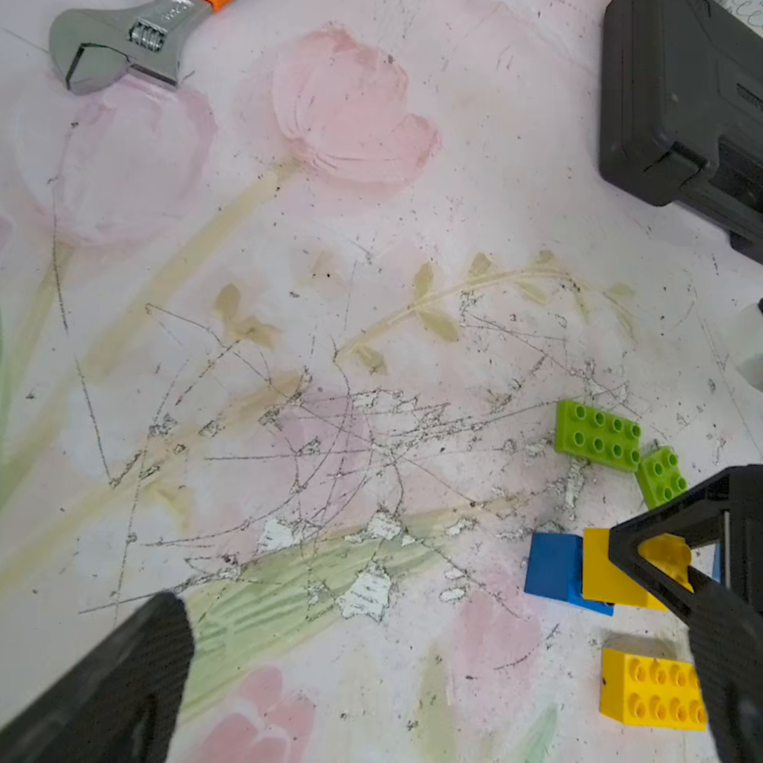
Hey, is the green building block at pixel 601,438 within 0.1 meters of your fingertips right now? Reply YES or NO.
NO
